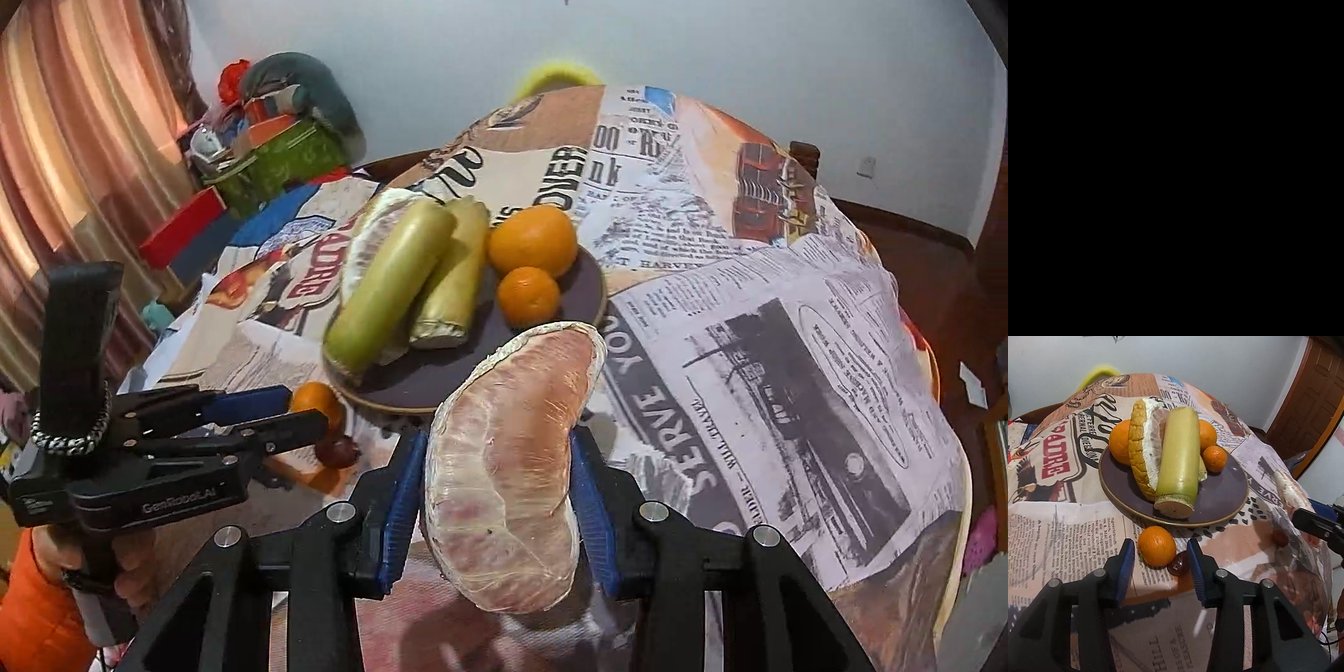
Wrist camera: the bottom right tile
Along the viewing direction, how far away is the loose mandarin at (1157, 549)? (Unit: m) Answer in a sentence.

In camera coordinates, the loose mandarin at (1157, 549) has a depth of 0.115 meters.

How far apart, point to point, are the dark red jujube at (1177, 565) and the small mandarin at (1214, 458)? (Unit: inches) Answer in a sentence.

Measured in 3D, the distance from the dark red jujube at (1177, 565) to the small mandarin at (1214, 458) is 5.6 inches.

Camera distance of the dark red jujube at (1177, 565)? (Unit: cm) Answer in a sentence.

The distance from the camera to the dark red jujube at (1177, 565) is 12.7 centimeters.

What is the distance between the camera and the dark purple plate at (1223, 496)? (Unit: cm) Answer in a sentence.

The estimated depth of the dark purple plate at (1223, 496) from the camera is 18.6 centimeters.

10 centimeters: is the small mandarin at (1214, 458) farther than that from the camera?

Yes

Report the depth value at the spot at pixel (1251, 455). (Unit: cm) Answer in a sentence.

The range from the camera to the spot at pixel (1251, 455) is 28.6 centimeters.

